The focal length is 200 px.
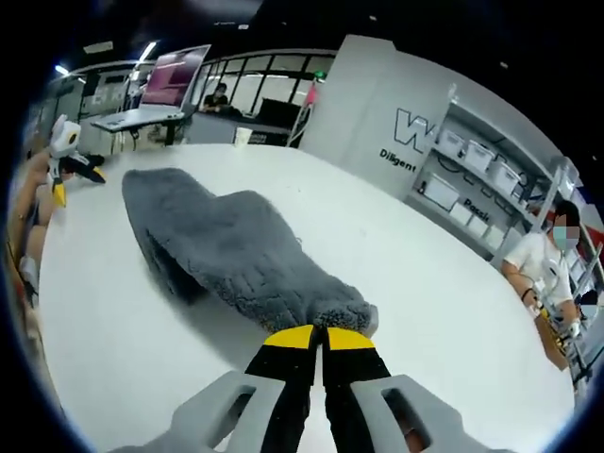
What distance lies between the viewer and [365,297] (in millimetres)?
268

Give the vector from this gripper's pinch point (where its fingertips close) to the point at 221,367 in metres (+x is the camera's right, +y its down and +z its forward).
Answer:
(-0.088, 0.057, 0.001)

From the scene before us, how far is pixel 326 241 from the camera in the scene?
0.363 metres

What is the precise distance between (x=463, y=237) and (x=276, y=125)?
2906 mm

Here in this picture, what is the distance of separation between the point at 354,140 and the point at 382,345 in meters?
2.686

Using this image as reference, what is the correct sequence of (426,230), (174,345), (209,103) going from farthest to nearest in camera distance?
(209,103)
(426,230)
(174,345)

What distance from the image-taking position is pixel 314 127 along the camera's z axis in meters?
2.539

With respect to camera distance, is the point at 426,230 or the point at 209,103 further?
the point at 209,103

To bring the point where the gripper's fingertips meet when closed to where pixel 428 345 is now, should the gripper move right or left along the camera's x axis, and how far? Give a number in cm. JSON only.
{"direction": "right", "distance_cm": 15.5}

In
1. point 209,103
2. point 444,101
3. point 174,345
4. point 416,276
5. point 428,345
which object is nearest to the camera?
point 174,345

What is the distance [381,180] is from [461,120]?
138.3 cm

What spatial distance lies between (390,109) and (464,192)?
4.698 ft

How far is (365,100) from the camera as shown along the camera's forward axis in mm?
2152

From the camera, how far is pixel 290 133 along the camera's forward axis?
2.622 metres

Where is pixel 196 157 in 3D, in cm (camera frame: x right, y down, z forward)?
(-36.7, -24.8, 52.7)

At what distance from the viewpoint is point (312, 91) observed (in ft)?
7.179

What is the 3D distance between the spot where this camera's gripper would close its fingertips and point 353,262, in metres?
0.216

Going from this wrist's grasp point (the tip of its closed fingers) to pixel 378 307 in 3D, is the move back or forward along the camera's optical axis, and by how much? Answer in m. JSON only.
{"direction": "forward", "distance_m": 0.131}

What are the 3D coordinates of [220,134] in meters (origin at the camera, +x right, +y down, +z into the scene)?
(-1.113, -1.223, 2.027)

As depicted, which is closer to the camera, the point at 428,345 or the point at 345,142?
the point at 428,345

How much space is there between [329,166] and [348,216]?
587 mm

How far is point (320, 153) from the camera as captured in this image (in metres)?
2.665

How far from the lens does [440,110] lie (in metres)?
1.776

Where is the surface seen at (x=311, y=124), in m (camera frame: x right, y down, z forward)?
(0.002, -1.573, 2.528)

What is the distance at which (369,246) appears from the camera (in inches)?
15.89

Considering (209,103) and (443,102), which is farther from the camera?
(209,103)

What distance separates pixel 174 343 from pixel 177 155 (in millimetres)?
597
